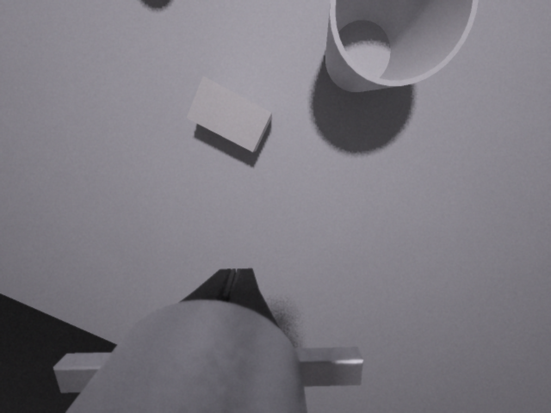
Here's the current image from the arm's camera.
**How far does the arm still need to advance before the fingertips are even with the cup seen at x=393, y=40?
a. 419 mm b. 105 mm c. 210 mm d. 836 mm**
b. 105 mm

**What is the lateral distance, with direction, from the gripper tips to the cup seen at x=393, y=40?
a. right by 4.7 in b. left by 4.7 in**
a. right by 4.7 in

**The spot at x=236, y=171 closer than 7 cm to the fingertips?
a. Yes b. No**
b. No

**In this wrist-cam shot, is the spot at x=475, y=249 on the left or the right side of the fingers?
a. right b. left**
a. right

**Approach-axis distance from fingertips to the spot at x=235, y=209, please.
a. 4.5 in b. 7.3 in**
a. 4.5 in

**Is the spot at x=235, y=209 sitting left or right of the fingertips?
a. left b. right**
a. left

